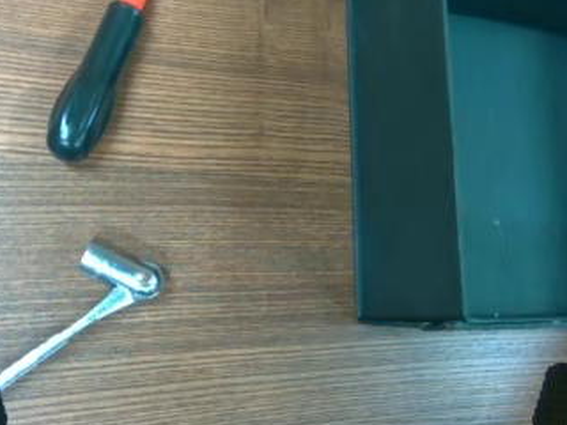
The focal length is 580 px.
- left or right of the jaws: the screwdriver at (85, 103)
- left
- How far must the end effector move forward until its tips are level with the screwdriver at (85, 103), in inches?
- 6.3 inches
